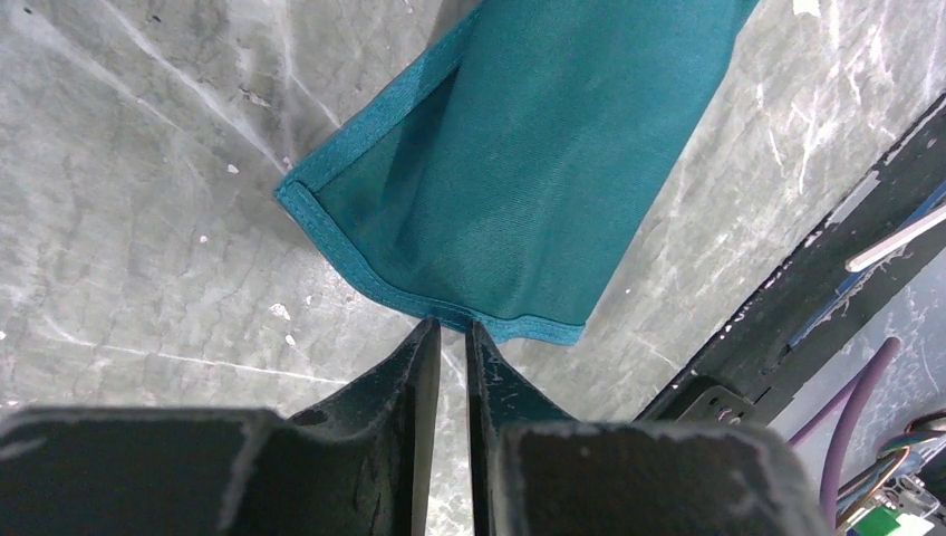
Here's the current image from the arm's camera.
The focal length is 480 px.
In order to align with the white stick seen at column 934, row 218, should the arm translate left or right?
right
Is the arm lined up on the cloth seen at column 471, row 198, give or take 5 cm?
yes
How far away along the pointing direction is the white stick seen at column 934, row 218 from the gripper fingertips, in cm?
Around 11.1 cm forward.
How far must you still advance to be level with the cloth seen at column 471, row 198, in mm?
18 mm more.
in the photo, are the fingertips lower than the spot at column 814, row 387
No.
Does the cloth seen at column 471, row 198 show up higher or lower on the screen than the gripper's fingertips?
In the camera image, the cloth seen at column 471, row 198 appears higher than the gripper's fingertips.
